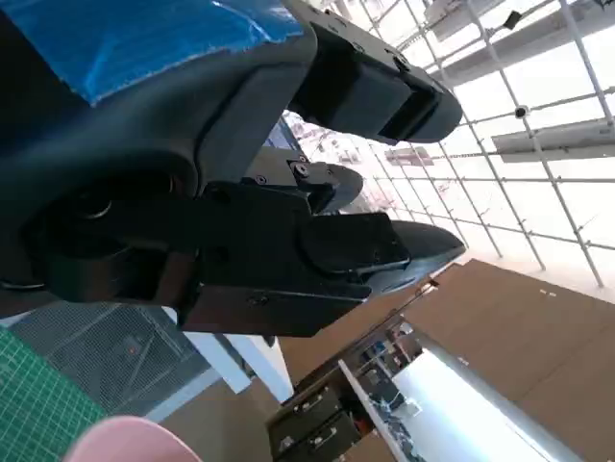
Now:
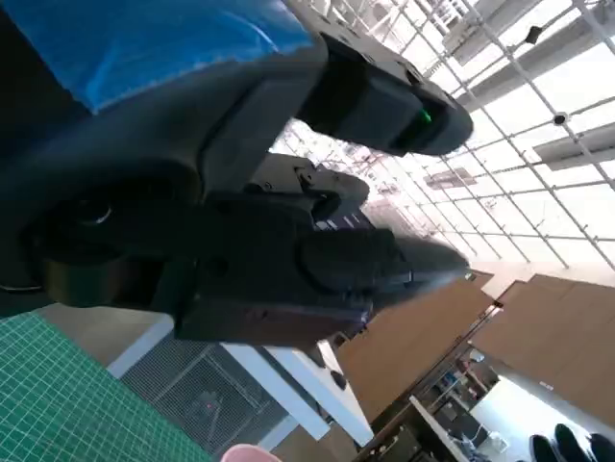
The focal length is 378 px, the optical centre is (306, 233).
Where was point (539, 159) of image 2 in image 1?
[495, 149]
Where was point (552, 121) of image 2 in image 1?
[513, 113]
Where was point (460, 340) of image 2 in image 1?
[394, 312]
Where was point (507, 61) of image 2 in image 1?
[484, 44]
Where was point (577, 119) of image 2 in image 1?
[535, 115]
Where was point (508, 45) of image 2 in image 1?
[487, 28]
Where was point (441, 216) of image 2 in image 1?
[395, 192]
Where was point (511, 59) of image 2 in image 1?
[488, 42]
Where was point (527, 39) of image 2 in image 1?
[505, 24]
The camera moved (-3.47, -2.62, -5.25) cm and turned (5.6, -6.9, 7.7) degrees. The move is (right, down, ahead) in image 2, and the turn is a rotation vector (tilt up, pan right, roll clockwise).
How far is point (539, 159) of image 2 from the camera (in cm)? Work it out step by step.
Same point in image 1: (495, 149)
Lens distortion: small
Without the rotation = (495, 149) rotated by (-5.6, 6.9, -7.7) degrees = (539, 154)
Parallax in y = 154 - 159 = -5 px, too small to triangulate
Depth by eye ≈ 289.2 cm
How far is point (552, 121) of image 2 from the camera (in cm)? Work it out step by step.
Same point in image 1: (513, 113)
Lens distortion: small
Without the rotation = (513, 113) rotated by (-5.6, 6.9, -7.7) degrees = (552, 115)
Parallax in y = 115 - 121 = -6 px, too small to triangulate
Depth by eye ≈ 253.2 cm
